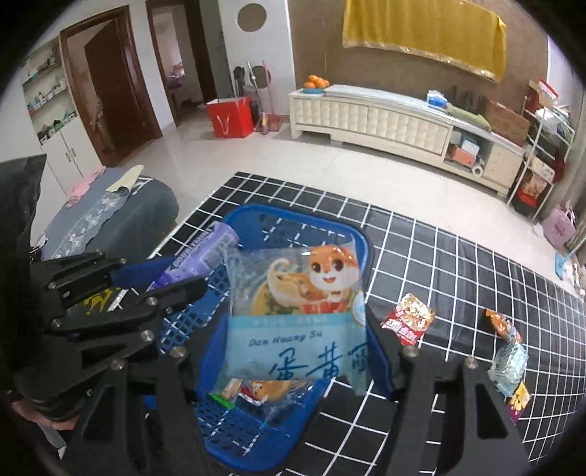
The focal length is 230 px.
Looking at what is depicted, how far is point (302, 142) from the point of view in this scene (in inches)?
61.34

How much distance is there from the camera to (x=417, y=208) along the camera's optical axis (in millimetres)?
1047

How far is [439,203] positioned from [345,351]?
1295 millimetres

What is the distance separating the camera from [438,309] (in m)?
0.29

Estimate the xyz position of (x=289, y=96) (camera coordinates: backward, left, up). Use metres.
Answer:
(-1.340, 0.033, 1.093)

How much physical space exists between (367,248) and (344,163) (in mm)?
1272

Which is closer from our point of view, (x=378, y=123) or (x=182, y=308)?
(x=182, y=308)

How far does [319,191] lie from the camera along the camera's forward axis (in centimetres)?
48.2

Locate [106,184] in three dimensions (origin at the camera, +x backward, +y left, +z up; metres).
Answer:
(-0.697, 0.828, 0.285)

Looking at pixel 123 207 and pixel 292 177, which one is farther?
pixel 292 177

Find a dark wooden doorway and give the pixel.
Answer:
(109, 84)

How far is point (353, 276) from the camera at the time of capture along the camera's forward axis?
10.7 cm

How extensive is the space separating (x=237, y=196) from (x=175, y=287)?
0.41 metres

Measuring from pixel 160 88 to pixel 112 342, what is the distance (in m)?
3.14

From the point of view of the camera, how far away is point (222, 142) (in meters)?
1.75

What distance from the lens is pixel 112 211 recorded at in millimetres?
544

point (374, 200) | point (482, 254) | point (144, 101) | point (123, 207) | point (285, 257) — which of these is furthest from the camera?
point (144, 101)

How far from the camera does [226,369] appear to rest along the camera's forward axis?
87mm
